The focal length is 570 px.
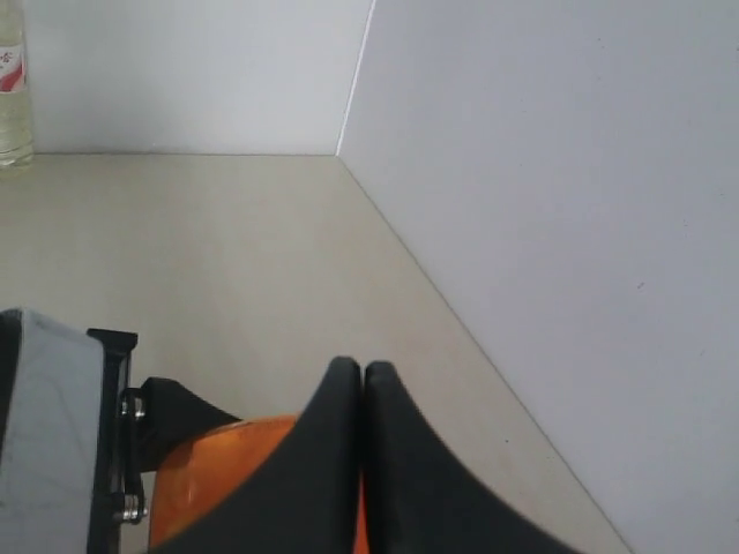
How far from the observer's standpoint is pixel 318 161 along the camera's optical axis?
78.2 cm

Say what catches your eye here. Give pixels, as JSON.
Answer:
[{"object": "clear bottle", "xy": [13, 99]}]

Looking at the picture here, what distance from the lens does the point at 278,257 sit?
1.967 ft

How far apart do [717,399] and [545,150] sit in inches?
9.19

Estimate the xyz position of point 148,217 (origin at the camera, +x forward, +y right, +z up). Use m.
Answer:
(0.602, -0.231, 0.038)

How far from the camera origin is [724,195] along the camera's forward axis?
369 millimetres

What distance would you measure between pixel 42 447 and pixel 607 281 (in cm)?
40.9

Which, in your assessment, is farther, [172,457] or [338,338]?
[338,338]

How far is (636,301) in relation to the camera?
0.438m

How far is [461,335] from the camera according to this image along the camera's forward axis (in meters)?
0.571

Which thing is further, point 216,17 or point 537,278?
point 216,17

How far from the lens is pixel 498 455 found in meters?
0.467

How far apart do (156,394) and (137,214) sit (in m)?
0.392

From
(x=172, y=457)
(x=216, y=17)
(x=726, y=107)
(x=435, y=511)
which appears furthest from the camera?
(x=216, y=17)

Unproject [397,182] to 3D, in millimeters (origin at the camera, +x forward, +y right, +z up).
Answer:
(704, 37, 87)

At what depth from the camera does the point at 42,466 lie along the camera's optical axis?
167 millimetres

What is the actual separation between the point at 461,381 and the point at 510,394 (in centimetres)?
4.7

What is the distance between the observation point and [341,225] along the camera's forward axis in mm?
674
